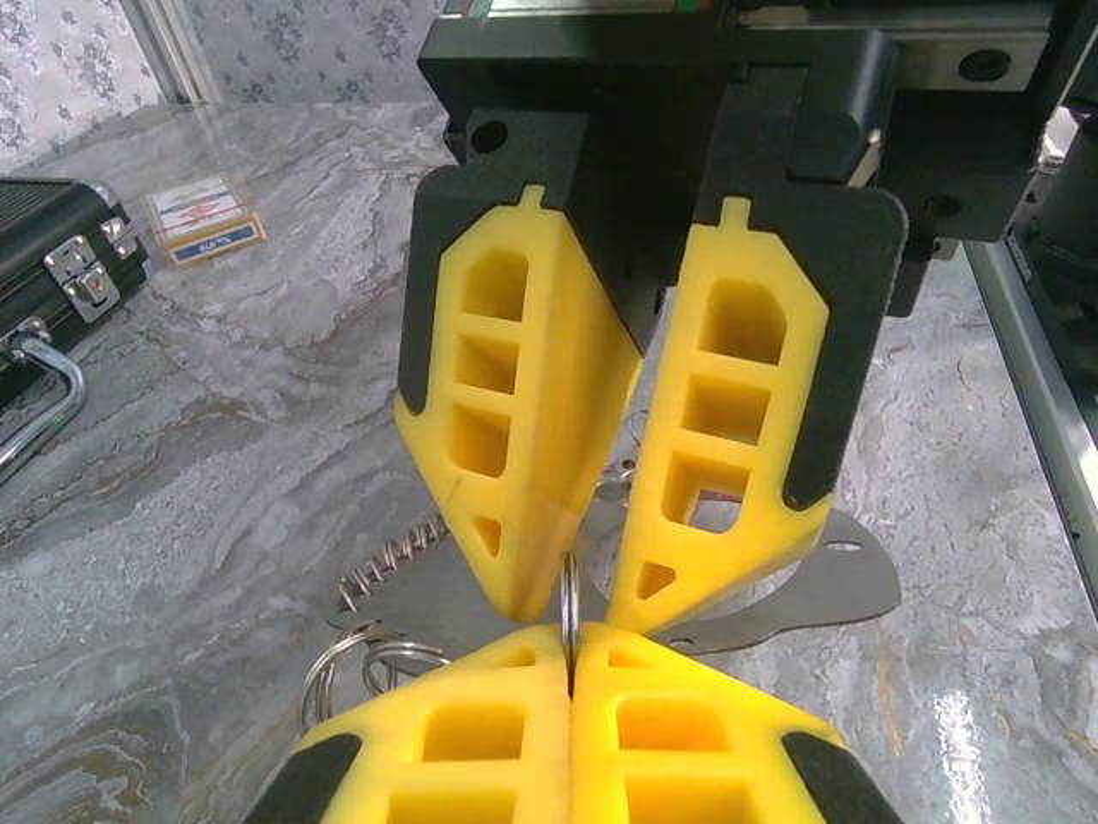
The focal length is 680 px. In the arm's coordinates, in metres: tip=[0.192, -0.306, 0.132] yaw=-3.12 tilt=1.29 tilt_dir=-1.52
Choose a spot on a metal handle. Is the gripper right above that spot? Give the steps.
Metal handle: pixel (28, 344)
Going straight down, the gripper lands: below the picture
Gap right in the picture ≈ -0.267 m
Gap up in the picture ≈ 0.211 m
Picture right, in the arm's axes = (cos(yaw), sin(yaw)) = (cos(-3.12), sin(-3.12)) = (-1.000, -0.022)
Picture up, in the arm's axes = (-sin(yaw), cos(yaw)) = (0.022, -1.000)
Move = gap right × picture right + gap up × picture up = -0.267 × (-1.000, -0.022) + 0.211 × (0.022, -1.000) = (0.272, -0.205) m
New position = tip + move = (0.192, -0.306) + (0.272, -0.205) = (0.464, -0.511) m
Length of the move = √(0.272² + (-0.205)²) = 0.341 m
Lined up (within 0.02 m)? 0.341 ≥ 0.02, so no
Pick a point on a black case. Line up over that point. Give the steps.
Black case: pixel (74, 256)
Going straight down, the gripper lands: below the picture
Gap right in the picture ≈ -0.262 m
Gap up in the picture ≈ 0.263 m
Picture right, in the arm's axes = (cos(yaw), sin(yaw)) = (cos(-3.12), sin(-3.12)) = (-1.000, -0.022)
Picture up, in the arm's axes = (-sin(yaw), cos(yaw)) = (0.022, -1.000)
Move = gap right × picture right + gap up × picture up = -0.262 × (-1.000, -0.022) + 0.263 × (0.022, -1.000) = (0.268, -0.257) m
New position = tip + move = (0.192, -0.306) + (0.268, -0.257) = (0.460, -0.563) m
Length of the move = √(0.268² + (-0.257)²) = 0.371 m
Already lined up (within 0.02 m)? 0.371 ≥ 0.02, so no
